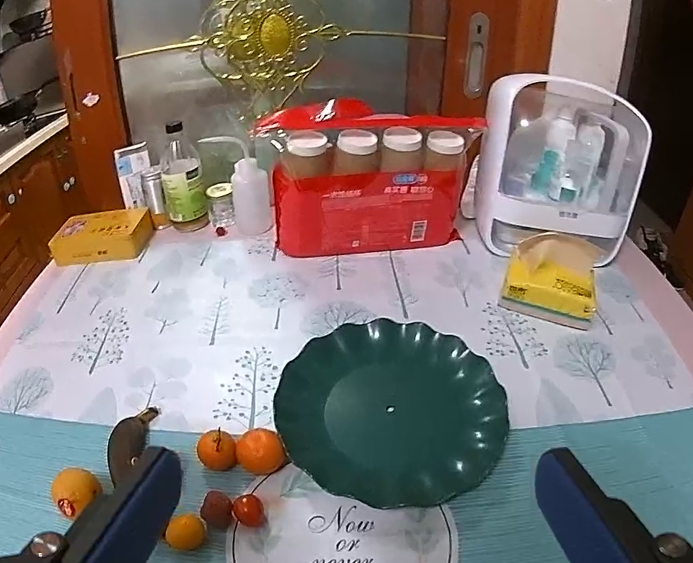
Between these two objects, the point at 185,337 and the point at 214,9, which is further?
the point at 214,9

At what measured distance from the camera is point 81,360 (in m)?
0.505

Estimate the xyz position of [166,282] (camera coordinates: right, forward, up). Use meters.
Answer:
(-0.278, 0.642, 0.003)

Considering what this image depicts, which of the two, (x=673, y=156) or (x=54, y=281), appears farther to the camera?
(x=673, y=156)

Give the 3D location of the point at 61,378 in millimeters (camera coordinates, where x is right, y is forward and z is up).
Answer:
(-375, 480, -117)

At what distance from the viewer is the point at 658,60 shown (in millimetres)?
2022

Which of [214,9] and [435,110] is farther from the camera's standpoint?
[435,110]

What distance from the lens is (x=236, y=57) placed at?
70.1 centimetres

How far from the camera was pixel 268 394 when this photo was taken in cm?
47.4

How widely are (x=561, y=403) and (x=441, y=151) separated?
1.247ft

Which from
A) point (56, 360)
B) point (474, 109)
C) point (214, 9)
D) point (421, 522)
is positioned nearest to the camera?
point (421, 522)

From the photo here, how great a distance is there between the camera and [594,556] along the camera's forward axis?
7.0 centimetres

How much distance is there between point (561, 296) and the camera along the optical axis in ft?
1.787

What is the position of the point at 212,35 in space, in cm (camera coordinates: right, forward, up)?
(-23.9, 67.6, 44.4)

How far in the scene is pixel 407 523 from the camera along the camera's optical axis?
1.148ft

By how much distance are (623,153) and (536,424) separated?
0.444 m

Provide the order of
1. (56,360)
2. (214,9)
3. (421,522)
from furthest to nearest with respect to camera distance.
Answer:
(214,9) → (56,360) → (421,522)

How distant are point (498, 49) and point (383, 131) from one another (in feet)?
1.009

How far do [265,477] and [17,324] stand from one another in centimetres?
50.0

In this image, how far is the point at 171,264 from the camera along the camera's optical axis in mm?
680

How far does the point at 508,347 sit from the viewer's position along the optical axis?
53.2cm

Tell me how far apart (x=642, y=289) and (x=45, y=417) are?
0.916 m

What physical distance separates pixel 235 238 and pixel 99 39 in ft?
1.546
